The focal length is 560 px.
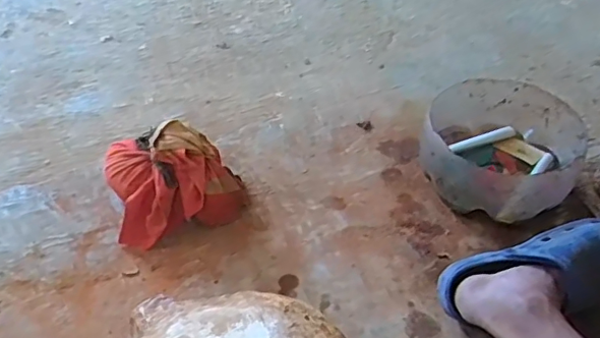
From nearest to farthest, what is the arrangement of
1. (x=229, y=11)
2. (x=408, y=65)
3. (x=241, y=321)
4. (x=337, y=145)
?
(x=241, y=321) < (x=337, y=145) < (x=408, y=65) < (x=229, y=11)

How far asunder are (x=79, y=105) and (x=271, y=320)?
672 mm

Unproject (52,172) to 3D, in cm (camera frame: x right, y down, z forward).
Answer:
(-42.0, 0.6, 95.7)

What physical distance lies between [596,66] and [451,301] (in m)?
0.720

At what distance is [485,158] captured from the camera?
964 mm

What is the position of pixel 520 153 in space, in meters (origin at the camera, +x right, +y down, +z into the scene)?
(0.370, -0.026, 0.948)

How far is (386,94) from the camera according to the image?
1099 millimetres

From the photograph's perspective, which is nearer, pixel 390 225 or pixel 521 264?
pixel 521 264

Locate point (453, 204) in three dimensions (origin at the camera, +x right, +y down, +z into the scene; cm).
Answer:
(23.4, 5.4, 86.4)

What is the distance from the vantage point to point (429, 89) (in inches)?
44.02

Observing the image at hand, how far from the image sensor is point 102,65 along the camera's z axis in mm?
1180

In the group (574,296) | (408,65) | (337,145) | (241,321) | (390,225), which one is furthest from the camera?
(408,65)

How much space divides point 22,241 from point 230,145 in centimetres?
36.4

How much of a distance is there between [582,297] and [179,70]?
84.3 cm

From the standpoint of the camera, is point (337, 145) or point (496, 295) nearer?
point (496, 295)

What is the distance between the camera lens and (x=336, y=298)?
784 millimetres

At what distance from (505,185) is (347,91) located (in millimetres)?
437

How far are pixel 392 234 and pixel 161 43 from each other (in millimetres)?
691

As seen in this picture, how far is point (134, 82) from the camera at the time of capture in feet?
3.729

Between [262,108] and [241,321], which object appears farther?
[262,108]

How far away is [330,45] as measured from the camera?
1.240 metres

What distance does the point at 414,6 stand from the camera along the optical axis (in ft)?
4.526

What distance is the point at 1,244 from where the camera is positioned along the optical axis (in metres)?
0.845
